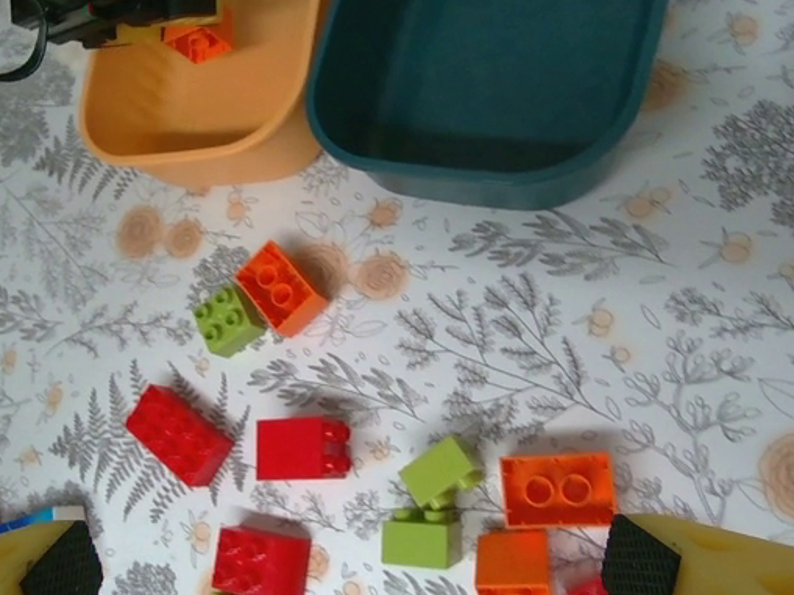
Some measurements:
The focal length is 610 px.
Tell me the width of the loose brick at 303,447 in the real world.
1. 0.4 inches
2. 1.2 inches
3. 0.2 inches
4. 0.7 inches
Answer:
2.
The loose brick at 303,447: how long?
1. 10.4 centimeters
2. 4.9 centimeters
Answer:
2.
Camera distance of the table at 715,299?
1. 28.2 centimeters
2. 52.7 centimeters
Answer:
1.
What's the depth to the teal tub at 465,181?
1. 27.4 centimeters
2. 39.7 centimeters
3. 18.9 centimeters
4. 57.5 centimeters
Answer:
1.
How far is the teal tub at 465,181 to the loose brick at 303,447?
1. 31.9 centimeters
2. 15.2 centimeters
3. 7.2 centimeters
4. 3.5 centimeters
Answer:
2.
